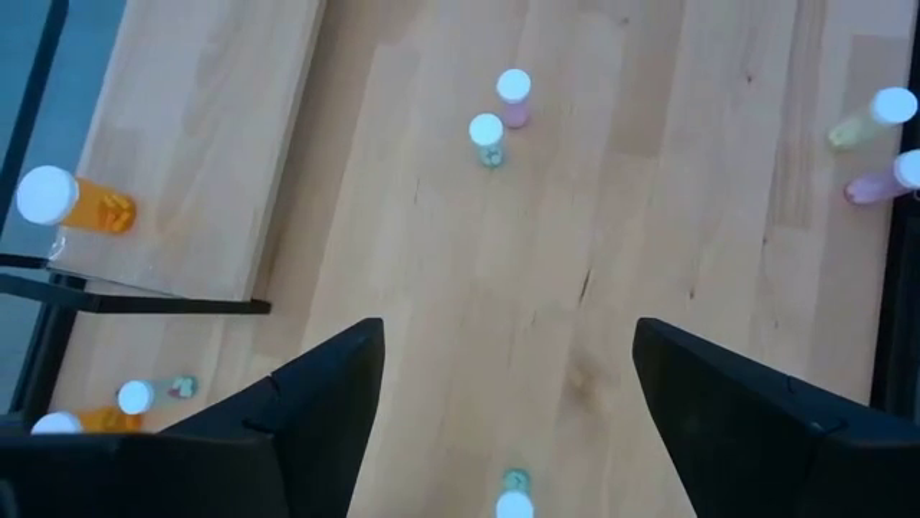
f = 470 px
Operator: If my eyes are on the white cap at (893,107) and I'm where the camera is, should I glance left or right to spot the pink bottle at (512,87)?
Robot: left
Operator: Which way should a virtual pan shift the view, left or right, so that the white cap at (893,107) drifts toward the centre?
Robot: right
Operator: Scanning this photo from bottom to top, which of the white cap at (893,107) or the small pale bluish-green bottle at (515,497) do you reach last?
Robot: the white cap
